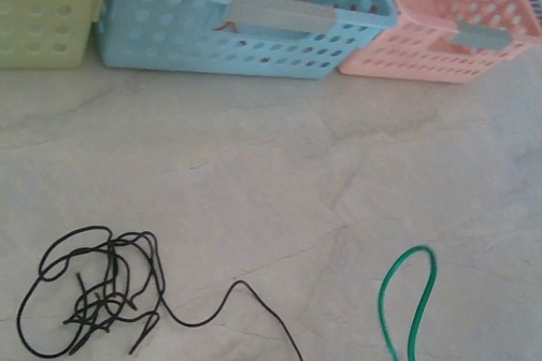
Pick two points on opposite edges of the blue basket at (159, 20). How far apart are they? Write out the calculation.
Real span ~ 20.2 cm
Edge pixels: (98, 25), (394, 25)
Apparent span = 394 - 98 = 296 px
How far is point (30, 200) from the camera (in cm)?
23.7
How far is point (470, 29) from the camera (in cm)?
34.4
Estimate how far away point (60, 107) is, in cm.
26.2
